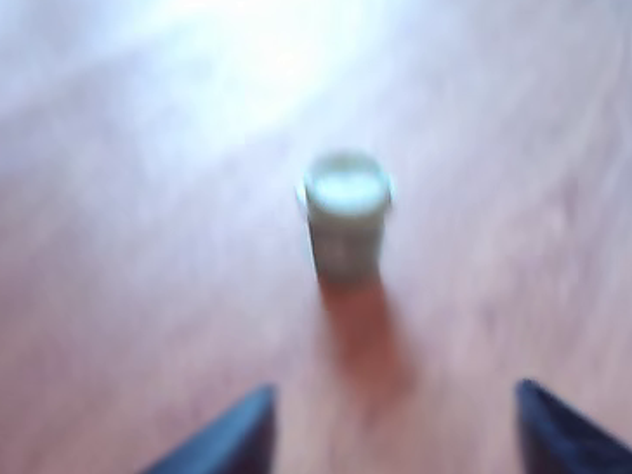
- farther object (the capsule at x=348, y=216 | the tabletop at x=63, y=158): tabletop
- Euclidean distance the tabletop at x=63, y=158 to the capsule at x=348, y=216 (centimetres): 17
- the surface at x=388, y=349 depth from viewpoint (centimetres): 28
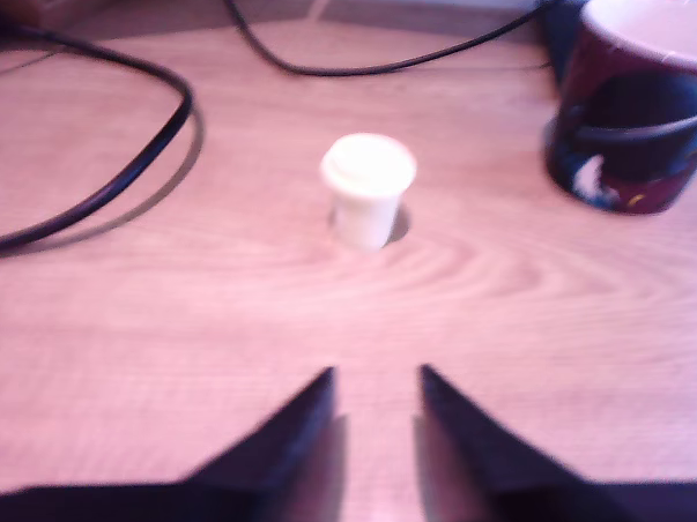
- Euclidean distance the surface at x=243, y=99 to the coffee capsule at x=368, y=189 (centimetres): 16
- the coffee capsule at x=368, y=189 depth from viewpoint (centimetres): 20
